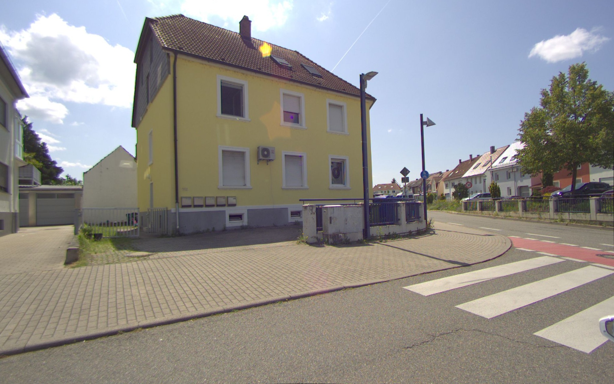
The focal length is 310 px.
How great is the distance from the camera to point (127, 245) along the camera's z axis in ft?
28.7

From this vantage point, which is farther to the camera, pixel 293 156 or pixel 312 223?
pixel 293 156

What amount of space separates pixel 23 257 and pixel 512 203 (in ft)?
93.2

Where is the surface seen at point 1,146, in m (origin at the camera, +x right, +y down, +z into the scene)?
(-14.71, -2.19, 15.06)

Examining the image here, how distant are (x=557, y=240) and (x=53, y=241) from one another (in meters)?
16.2

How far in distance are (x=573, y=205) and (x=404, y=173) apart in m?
10.1

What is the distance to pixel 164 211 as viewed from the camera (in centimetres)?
1306

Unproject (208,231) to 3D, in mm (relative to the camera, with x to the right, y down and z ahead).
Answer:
(-3989, 1403, 12523)

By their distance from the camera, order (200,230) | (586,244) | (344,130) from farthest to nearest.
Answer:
(344,130) → (200,230) → (586,244)

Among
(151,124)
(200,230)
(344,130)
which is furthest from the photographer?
(344,130)

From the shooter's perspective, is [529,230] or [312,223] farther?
[529,230]

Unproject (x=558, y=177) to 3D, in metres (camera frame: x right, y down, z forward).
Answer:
(36.02, -2.29, 45.56)

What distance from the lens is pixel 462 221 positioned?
17441mm

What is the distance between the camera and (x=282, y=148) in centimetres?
1570

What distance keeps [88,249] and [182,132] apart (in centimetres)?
628

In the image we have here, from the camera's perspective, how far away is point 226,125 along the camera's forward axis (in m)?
14.0

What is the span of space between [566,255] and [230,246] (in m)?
8.38

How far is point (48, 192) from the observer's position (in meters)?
28.4

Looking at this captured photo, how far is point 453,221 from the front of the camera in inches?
695

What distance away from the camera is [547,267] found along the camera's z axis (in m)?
6.51

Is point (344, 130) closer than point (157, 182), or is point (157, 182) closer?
point (157, 182)

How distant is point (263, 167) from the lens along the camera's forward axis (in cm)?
1510

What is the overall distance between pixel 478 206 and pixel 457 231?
16.6 meters
